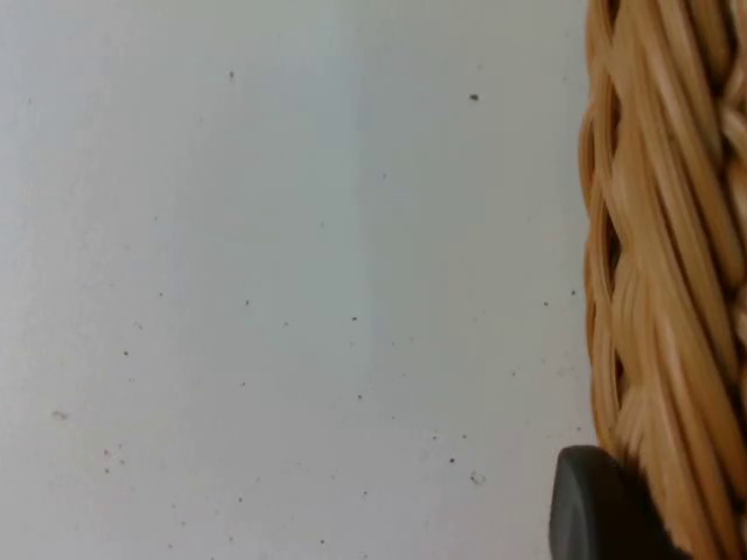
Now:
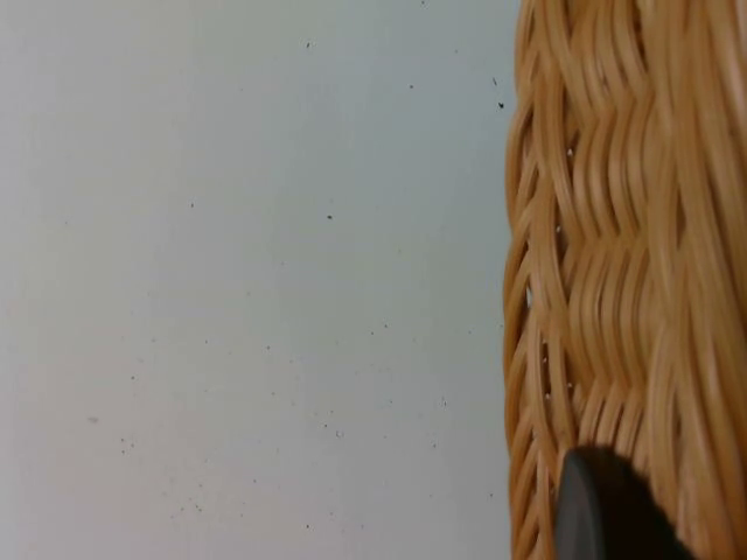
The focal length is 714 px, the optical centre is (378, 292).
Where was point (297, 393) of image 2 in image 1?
[404, 400]
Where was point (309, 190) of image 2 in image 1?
[447, 35]
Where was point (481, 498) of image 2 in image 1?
out of view
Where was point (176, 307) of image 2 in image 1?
[202, 237]
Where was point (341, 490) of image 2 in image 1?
out of view
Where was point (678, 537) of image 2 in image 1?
on the gripper
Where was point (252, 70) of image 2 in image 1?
out of view
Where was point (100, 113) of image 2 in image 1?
out of view
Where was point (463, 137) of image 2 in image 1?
out of view
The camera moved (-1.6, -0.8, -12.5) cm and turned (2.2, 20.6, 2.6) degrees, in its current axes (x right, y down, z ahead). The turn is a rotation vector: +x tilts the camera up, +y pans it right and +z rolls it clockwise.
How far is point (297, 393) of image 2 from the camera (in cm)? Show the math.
Same point in image 1: (404, 400)
Lens distortion: small
Without the rotation = (404, 400) rotated by (-2.2, -20.6, -2.6) degrees = (144, 440)
Shift in x = 144 - 297 = -153 px
Pixels from centre = 144 - 378 = -234 px
Depth = (focal length * move right - pixels from centre * move ahead) / shift = (714 * (-1.6) - (-234) * (-12.5)) / (-153) = (-1142.4 - 2925) / (-153) = -4067.4 / (-153) = 26.6 cm
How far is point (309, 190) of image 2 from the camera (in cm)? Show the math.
Same point in image 1: (447, 35)
Lens distortion: small
Without the rotation = (447, 35) rotated by (-2.2, -20.6, -2.6) degrees = (175, 61)
Shift in x = 175 - 309 = -134 px
Pixels from centre = 175 - 378 = -203 px
Depth = (focal length * move right - pixels from centre * move ahead) / shift = (714 * (-1.6) - (-203) * (-12.5)) / (-134) = (-1142.4 - 2537.5) / (-134) = -3679.9 / (-134) = 27.5 cm
